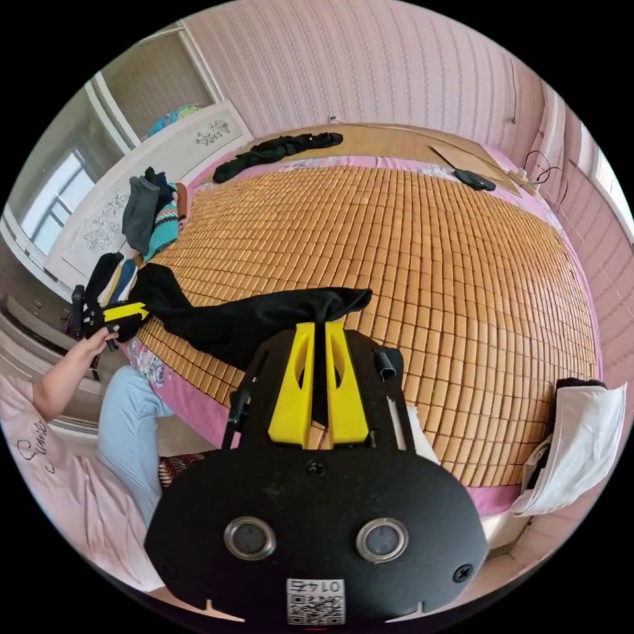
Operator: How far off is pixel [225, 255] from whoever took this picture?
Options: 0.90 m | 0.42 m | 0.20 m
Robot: 0.42 m
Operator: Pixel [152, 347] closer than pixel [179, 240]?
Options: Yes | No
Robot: Yes
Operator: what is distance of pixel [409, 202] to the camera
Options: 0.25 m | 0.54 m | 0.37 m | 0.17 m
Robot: 0.37 m
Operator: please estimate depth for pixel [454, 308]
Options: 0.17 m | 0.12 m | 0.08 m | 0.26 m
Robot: 0.26 m
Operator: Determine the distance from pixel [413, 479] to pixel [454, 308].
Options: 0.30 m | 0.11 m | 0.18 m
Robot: 0.30 m
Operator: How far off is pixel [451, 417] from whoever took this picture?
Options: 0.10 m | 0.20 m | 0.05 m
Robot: 0.20 m
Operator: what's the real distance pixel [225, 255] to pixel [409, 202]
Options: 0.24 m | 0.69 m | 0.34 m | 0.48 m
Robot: 0.48 m
